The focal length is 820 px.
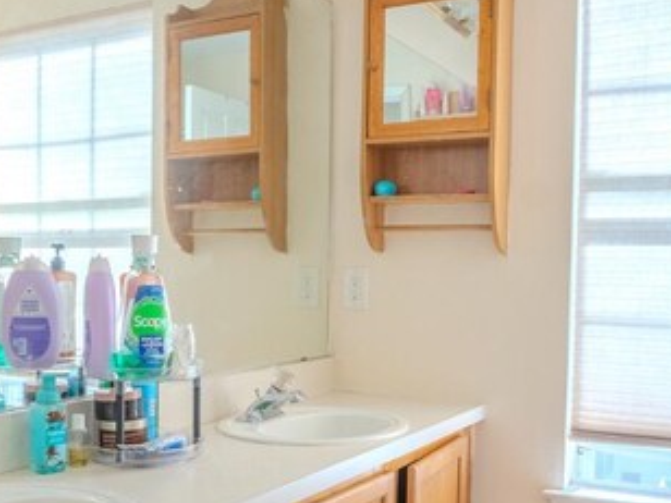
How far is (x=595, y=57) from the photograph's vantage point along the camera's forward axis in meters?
2.36

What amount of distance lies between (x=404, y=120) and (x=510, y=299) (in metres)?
0.60

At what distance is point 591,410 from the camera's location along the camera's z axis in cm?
233

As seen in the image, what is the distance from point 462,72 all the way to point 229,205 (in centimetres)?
76

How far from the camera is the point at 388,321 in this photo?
258 centimetres

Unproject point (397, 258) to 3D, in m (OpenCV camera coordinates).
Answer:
(0.19, 0.02, 2.57)

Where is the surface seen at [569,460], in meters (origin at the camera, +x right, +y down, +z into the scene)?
(0.67, 0.60, 2.36)

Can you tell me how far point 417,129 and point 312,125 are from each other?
37cm

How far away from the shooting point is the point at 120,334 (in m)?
1.80

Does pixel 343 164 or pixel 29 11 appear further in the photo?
pixel 343 164

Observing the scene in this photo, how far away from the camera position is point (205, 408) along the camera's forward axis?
2.03 meters

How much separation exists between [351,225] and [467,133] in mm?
496

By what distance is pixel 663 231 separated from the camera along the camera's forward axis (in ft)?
7.41

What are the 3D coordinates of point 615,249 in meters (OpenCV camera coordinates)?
(0.76, 0.00, 2.31)

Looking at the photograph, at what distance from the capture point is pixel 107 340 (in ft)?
5.83

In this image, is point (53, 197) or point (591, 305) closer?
point (53, 197)

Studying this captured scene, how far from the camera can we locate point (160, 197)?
6.65ft

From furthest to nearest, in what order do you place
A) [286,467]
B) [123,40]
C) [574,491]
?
[574,491] > [123,40] > [286,467]

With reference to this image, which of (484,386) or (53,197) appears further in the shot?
(484,386)

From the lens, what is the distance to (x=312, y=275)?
2594 mm

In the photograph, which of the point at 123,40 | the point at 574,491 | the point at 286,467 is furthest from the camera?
the point at 574,491

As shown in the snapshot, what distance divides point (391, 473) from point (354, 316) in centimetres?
81

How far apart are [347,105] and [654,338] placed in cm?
114
